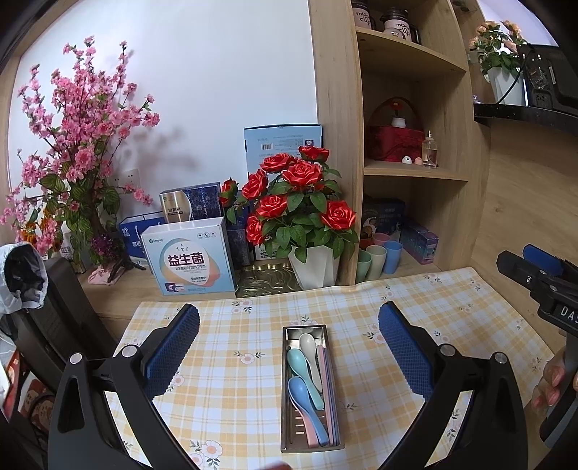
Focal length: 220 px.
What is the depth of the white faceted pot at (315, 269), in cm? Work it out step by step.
True span ≈ 12.9 cm
Opposite edges: (293, 268), (338, 267)
Span in the image = sqrt((338 - 293)^2 + (268 - 267)^2) = 45 px
Depth = focal length * true span / span in the image = 220 * 12.9 / 45 = 63.1 cm
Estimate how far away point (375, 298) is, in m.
0.586
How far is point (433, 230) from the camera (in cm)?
74.9
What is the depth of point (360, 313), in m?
0.542
